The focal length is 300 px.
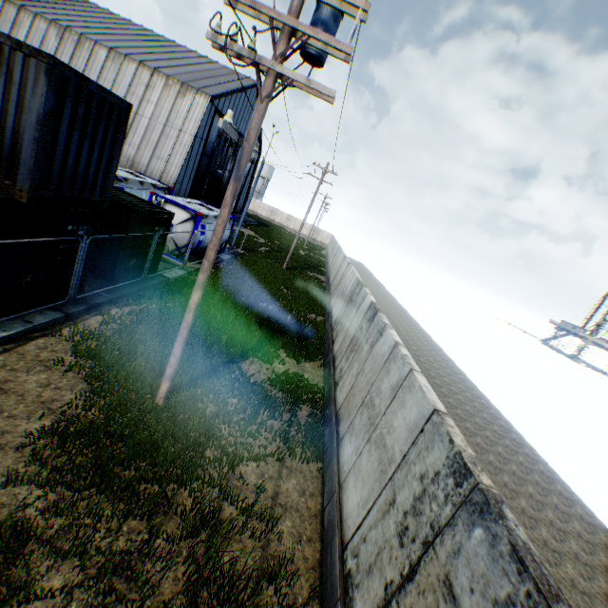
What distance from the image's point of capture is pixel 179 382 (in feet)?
26.9

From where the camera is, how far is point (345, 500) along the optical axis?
567cm

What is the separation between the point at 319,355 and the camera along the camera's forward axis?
13.2m

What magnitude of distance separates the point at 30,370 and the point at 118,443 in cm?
280

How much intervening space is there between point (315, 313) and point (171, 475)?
14472 millimetres

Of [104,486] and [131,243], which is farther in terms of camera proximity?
[131,243]

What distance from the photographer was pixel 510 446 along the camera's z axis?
541 inches

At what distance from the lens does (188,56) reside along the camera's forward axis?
35.3 m

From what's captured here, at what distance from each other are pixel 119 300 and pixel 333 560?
10273 millimetres

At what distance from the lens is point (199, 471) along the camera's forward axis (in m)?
5.90

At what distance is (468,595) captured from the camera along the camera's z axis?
2621 millimetres

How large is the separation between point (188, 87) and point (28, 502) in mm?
34068

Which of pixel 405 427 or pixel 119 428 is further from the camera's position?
pixel 119 428

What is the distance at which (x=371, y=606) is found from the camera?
12.2 feet

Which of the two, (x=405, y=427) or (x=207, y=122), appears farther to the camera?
(x=207, y=122)

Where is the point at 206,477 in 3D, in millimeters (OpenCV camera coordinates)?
(-1961, 3491, 6121)

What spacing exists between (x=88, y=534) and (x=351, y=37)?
28.5ft

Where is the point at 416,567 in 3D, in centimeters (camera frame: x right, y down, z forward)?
(123, 287, 331)

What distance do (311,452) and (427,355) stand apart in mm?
16579

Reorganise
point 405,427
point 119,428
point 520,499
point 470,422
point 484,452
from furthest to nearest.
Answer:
point 470,422, point 484,452, point 520,499, point 119,428, point 405,427

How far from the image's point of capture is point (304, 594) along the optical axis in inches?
195

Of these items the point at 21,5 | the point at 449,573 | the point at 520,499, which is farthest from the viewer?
the point at 21,5

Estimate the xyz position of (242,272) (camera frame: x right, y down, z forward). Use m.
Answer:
(-4.10, -2.13, 20.36)
